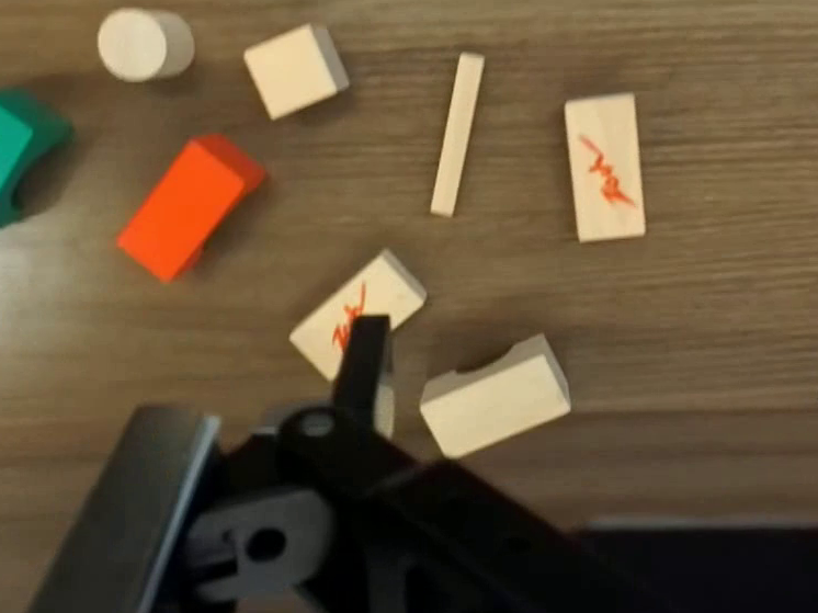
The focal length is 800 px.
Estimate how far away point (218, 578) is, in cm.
10.8
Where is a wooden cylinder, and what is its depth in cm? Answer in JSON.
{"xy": [146, 46], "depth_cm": 31.3}
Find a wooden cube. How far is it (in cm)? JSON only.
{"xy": [296, 70], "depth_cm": 31.6}
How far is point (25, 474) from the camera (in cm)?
39.7
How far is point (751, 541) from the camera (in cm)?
9.4
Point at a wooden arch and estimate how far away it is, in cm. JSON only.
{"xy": [496, 398], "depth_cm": 34.7}
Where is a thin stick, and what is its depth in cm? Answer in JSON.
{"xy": [458, 136], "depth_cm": 34.0}
